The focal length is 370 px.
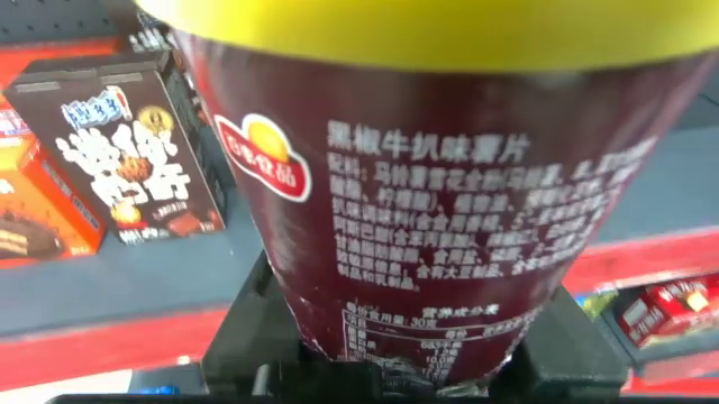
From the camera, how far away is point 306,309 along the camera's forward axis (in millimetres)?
68

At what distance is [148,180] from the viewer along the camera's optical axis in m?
0.267

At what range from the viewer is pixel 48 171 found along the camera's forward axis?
10.09 inches

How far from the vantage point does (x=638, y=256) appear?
0.321m

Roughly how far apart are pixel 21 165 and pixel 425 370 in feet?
0.980

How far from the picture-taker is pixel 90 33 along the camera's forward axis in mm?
376

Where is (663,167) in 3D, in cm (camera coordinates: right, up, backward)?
(32.4, 4.2, -38.8)

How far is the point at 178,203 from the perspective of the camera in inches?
11.35

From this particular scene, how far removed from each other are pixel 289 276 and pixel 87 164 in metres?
0.258

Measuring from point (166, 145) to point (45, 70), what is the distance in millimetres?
78

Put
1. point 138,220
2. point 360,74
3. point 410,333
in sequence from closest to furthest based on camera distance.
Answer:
point 360,74 < point 410,333 < point 138,220

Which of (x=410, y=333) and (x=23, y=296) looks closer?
(x=410, y=333)

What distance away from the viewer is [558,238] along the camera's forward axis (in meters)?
0.047

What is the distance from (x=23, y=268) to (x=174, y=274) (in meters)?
0.123

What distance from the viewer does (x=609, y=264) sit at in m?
0.319

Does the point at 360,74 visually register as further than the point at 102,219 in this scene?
No

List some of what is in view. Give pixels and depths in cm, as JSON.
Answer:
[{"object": "maroon chip can", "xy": [449, 202], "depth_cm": 4.1}]

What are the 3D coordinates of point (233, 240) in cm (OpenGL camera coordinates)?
(-10.7, -2.9, -31.5)
